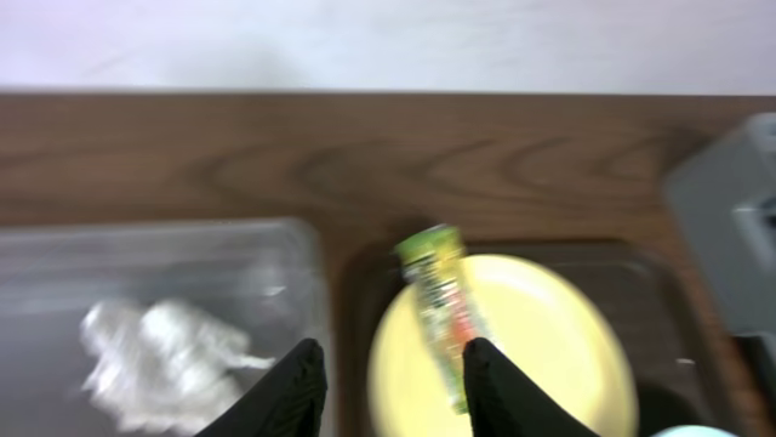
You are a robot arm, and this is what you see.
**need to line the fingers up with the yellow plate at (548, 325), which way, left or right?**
Hmm, right.

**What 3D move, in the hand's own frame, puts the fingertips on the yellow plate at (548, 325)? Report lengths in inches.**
Go 5.0 in to the right, 5.6 in down and 6.8 in forward.

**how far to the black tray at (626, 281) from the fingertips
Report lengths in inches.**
It's 13.2 in.

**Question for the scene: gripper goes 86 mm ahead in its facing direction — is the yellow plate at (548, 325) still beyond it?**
Yes.

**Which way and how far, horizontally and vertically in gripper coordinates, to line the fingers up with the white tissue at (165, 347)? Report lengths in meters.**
Aligning the claw with the white tissue at (165, 347) in the gripper frame takes 0.144 m to the left and 0.111 m down.

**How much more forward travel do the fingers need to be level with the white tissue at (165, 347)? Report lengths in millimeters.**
117 mm.

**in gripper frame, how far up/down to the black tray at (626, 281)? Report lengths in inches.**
The up/down move of the end effector in its own frame that lines it up with the black tray at (626, 281) is 5.2 in down.

